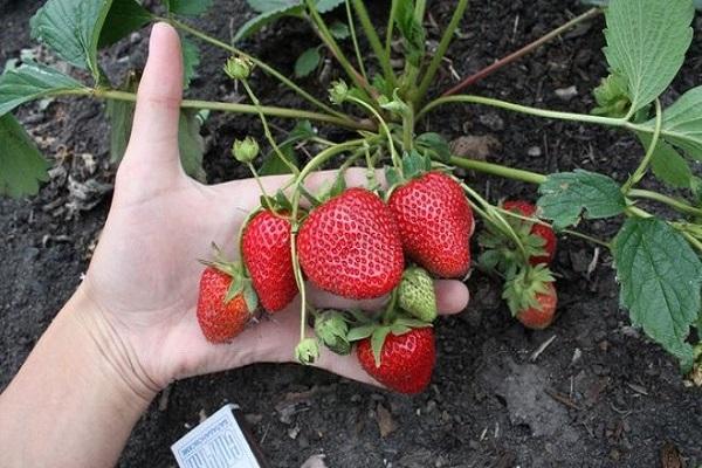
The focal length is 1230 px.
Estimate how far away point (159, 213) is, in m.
0.67
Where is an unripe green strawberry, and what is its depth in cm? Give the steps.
Position in the image: (418, 294)
Opposite edges: (411, 267), (426, 321)
Apparent size = sqrt((426 - 411)^2 + (321 - 267)^2) = 56 px
Physical size ≈ 2.8 cm
Distance from the camera = focal length * physical size / apparent size = 1230 * 2.8 / 56 = 61.5 cm
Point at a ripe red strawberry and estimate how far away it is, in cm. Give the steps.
Position in the image: (352, 246)
Opposite edges: (325, 202), (382, 295)
Apparent size = sqrt((382 - 325)^2 + (295 - 202)^2) = 109 px
Physical size ≈ 5.2 cm
Distance from the camera = focal length * physical size / apparent size = 1230 * 5.2 / 109 = 58.7 cm
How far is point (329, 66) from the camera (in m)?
0.83
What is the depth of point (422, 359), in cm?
64.1
